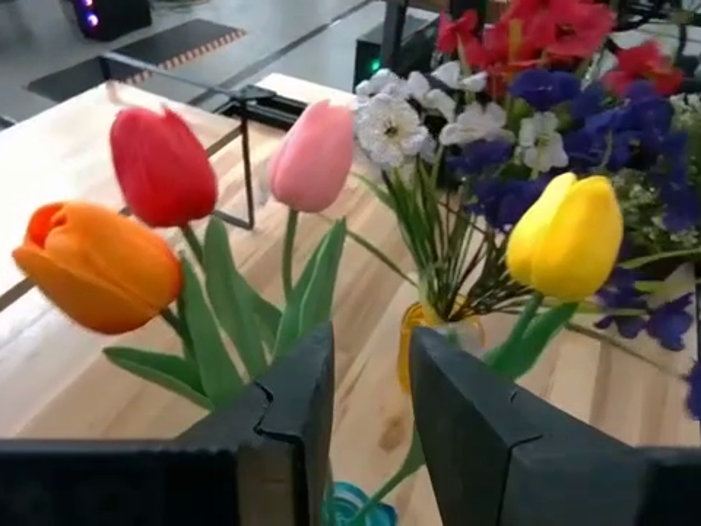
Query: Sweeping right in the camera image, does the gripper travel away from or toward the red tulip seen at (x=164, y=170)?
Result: away from
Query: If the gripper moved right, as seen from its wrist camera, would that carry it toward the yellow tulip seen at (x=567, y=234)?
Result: yes
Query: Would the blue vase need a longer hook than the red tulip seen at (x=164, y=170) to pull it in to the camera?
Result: yes
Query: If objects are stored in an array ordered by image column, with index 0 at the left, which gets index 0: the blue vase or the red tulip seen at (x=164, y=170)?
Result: the red tulip
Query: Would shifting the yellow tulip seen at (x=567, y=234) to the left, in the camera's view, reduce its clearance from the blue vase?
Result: yes
